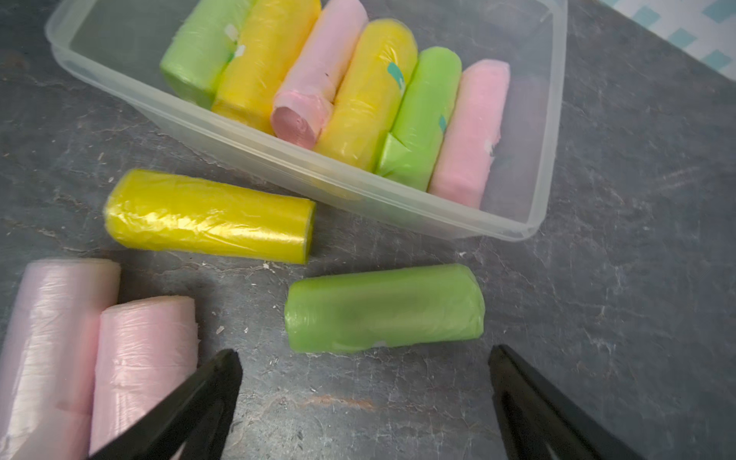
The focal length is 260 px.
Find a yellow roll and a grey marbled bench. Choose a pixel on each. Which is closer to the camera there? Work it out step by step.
Yellow roll: at (207, 217), depth ≈ 17.3 cm
Grey marbled bench: at (637, 278), depth ≈ 26.8 cm
Comparison: 17.3 < 26.8
Answer: yellow roll
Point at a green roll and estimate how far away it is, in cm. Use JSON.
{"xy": [385, 308], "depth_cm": 18.1}
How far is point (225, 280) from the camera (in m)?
0.21
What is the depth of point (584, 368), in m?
0.24
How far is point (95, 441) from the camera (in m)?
0.14
